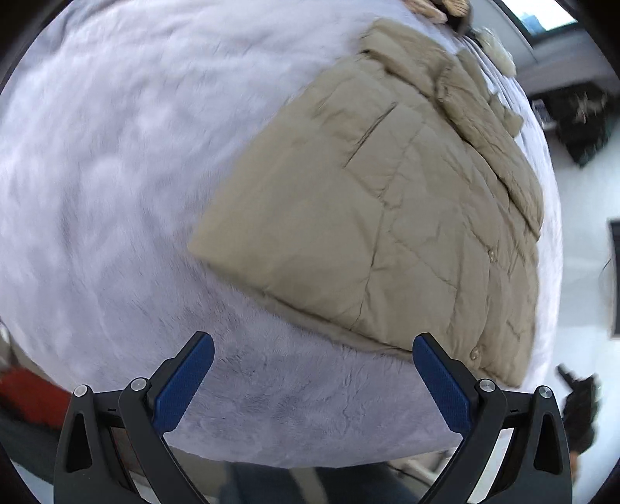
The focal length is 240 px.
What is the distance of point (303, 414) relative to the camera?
0.486 feet

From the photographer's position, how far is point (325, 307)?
0.443 ft

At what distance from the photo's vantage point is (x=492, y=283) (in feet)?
0.710

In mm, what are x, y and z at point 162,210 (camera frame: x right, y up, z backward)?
(-99, 36, -136)

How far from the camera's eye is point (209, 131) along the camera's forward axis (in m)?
0.152

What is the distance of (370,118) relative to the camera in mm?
170

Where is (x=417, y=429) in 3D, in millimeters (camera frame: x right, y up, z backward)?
(109, -169, -184)

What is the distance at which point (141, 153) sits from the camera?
0.431 ft

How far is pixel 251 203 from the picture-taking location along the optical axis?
0.122 metres

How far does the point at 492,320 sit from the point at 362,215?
203 millimetres

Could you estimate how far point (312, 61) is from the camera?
197mm

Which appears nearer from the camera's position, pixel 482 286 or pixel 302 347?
pixel 302 347

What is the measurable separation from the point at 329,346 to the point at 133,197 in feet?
0.574

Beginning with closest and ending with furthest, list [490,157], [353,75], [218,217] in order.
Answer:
[218,217] < [353,75] < [490,157]

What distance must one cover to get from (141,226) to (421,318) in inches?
8.23

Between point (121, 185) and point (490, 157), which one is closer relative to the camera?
point (121, 185)

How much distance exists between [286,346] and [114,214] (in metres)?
0.152

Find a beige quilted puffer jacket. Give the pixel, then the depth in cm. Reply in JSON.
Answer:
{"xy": [391, 216], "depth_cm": 16.1}

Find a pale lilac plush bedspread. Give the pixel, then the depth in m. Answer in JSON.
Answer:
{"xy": [116, 174], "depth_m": 0.123}
